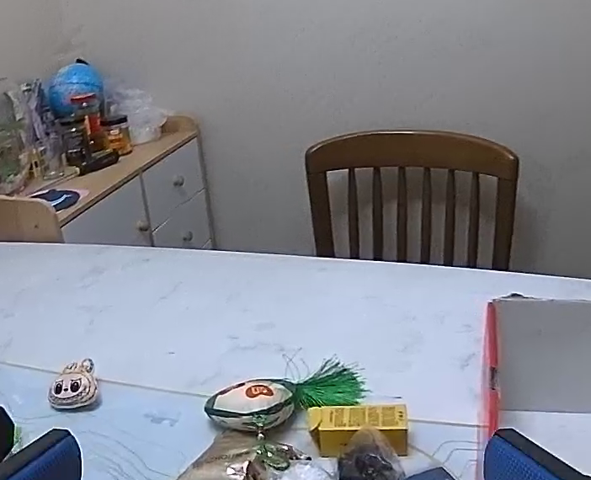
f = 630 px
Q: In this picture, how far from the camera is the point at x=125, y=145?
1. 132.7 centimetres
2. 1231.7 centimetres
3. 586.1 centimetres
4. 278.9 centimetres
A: 1.
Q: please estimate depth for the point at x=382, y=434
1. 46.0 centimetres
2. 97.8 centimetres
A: 1.
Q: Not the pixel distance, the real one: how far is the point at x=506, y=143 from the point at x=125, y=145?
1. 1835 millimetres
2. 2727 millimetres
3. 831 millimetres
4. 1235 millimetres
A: 3.
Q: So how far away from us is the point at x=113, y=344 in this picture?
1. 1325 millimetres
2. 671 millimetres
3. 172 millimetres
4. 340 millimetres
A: 2.
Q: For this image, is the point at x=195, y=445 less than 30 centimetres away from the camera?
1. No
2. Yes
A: 1.
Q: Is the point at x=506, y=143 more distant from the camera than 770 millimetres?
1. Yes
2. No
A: 1.
